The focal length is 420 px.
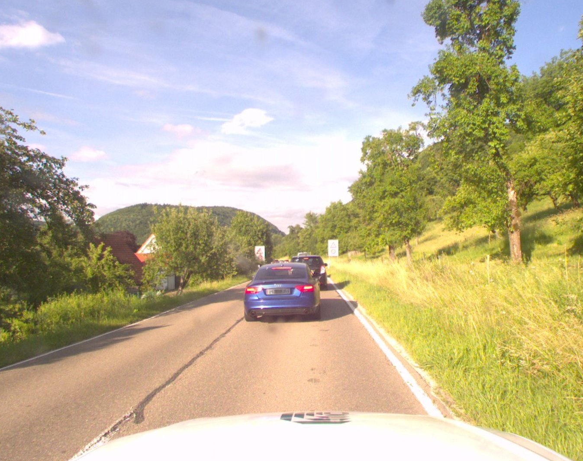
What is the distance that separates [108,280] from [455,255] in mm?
22367

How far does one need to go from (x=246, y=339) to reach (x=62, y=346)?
12.2 ft

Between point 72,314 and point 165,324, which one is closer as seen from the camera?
point 165,324

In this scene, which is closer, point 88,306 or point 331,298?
point 331,298

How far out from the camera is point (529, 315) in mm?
6241

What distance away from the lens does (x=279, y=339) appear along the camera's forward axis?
7.88 meters

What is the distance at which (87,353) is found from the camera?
7291 mm

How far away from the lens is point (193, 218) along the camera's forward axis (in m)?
30.3

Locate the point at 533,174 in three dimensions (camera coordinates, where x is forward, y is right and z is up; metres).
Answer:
(25.10, 14.74, 3.34)

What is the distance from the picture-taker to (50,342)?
27.7 ft

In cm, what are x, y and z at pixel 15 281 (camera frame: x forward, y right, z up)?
(1894, -1209, -224)

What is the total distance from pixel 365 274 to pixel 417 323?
14036mm

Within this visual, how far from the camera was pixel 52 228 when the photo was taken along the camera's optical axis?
1316cm

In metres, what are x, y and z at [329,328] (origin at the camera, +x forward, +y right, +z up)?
(8.62, 0.80, -2.02)

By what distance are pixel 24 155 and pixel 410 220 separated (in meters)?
19.0

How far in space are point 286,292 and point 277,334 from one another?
1282 millimetres

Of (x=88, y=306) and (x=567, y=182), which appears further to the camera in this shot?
(x=88, y=306)

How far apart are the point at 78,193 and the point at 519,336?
11517mm

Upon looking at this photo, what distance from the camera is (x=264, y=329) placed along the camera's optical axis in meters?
8.82

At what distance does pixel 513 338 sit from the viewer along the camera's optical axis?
4871 millimetres

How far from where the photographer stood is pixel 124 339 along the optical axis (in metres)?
8.46

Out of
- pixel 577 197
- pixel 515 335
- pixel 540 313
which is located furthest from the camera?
pixel 577 197

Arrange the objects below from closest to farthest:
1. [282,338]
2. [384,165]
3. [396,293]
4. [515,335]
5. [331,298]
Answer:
1. [515,335]
2. [282,338]
3. [396,293]
4. [331,298]
5. [384,165]
